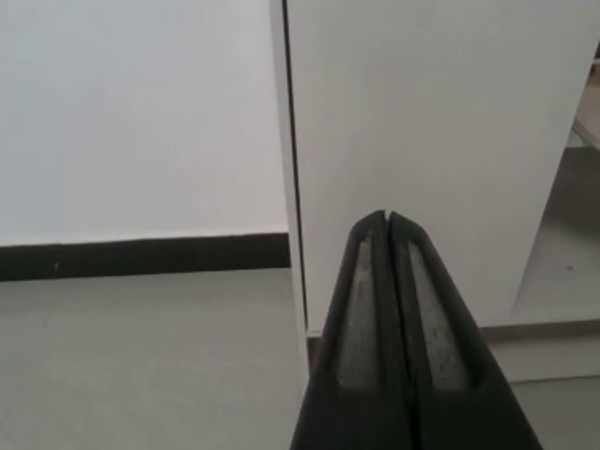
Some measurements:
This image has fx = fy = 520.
The estimated depth of the spot at pixel (x=59, y=256) from the camera is ninety-five centimetres.
A straight line from the spot at pixel (x=249, y=324) to the spot at pixel (x=184, y=323) would be eleven centimetres long.
The camera sees the spot at pixel (x=265, y=382) at a depth of eighty centimetres.
Measured in 3D, the distance from the spot at pixel (x=591, y=101) to the spot at pixel (x=265, y=382) is sixty centimetres.
Of the spot at pixel (x=184, y=323) and the spot at pixel (x=591, y=82), the lower depth value goes to the spot at pixel (x=591, y=82).
Seen from the camera, the spot at pixel (x=51, y=112) lies at a depth of eighty centimetres.
From where the picture was taken, the spot at pixel (x=591, y=101) is about sixty-one centimetres away.
The spot at pixel (x=591, y=82) lies at a distance from the spot at pixel (x=59, y=256) of about eighty-eight centimetres.
